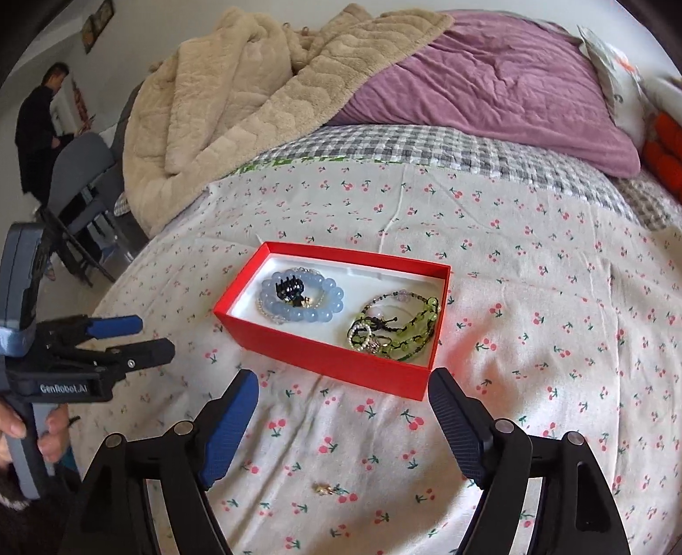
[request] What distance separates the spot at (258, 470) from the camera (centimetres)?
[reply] roughly 16.1 cm
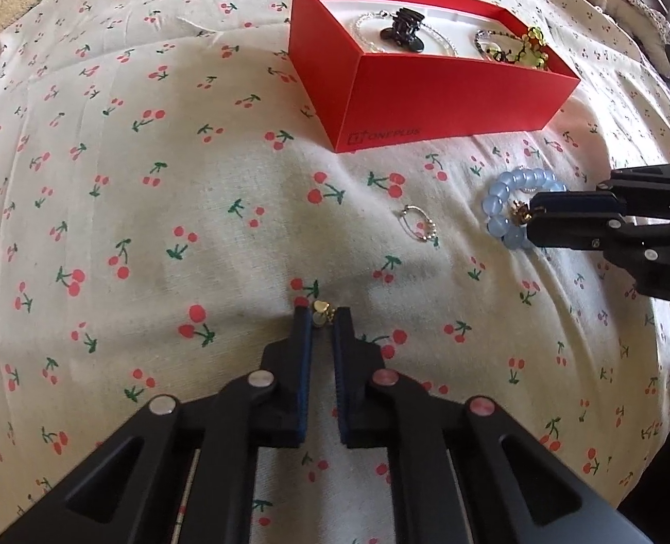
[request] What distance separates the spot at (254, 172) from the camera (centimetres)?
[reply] roughly 12.4 cm
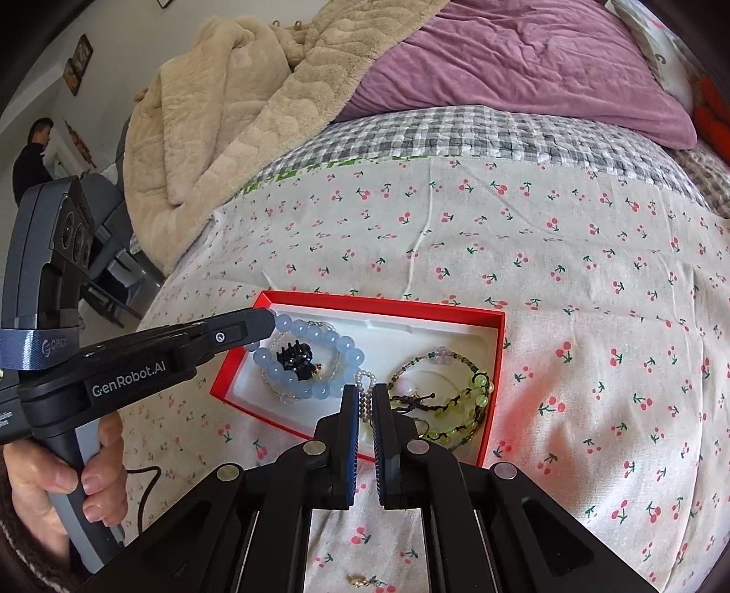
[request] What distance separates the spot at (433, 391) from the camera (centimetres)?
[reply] roughly 15.1 cm
